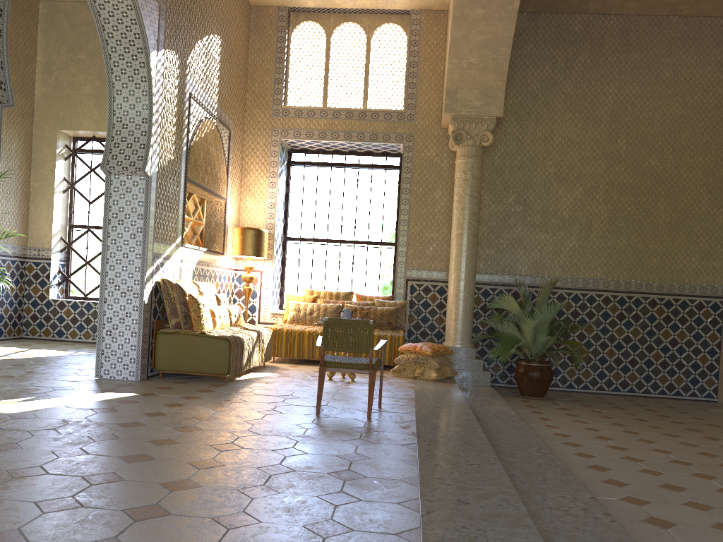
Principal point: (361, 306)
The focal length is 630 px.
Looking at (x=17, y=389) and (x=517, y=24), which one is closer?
(x=17, y=389)

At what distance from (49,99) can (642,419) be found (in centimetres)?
1453

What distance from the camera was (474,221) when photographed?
1311 centimetres

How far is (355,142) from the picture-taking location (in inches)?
559

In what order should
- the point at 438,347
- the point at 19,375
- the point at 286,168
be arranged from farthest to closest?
the point at 286,168 → the point at 438,347 → the point at 19,375

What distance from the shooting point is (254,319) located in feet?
47.2

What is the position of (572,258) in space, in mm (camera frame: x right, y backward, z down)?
(4658, -13816, -1045)

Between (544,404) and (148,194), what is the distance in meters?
8.03

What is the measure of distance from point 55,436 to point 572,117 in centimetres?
1218

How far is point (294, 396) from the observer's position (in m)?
9.00

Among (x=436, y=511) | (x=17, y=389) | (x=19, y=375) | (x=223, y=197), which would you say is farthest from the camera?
(x=223, y=197)

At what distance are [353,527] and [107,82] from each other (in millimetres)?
8022

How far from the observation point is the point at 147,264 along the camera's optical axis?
31.4ft

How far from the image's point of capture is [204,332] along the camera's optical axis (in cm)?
981

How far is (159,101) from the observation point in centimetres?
962

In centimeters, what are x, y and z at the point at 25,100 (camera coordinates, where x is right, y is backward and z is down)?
(-775, -1443, -474)

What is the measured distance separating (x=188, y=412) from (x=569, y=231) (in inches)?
382

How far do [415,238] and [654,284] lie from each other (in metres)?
5.33

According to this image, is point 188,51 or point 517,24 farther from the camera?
point 517,24

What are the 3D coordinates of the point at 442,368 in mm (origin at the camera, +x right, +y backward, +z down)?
(1534, -11865, 1193)

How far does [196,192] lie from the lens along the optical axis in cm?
1205

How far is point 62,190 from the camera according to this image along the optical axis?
49.4 ft

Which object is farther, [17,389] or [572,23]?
[572,23]
